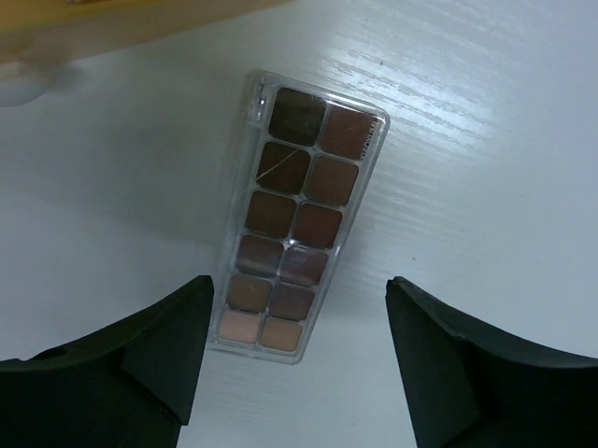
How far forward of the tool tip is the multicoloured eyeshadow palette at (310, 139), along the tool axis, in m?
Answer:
0.040 m.
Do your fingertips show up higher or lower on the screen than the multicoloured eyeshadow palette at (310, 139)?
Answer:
Lower.
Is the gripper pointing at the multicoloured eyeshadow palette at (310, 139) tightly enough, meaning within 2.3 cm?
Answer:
No.
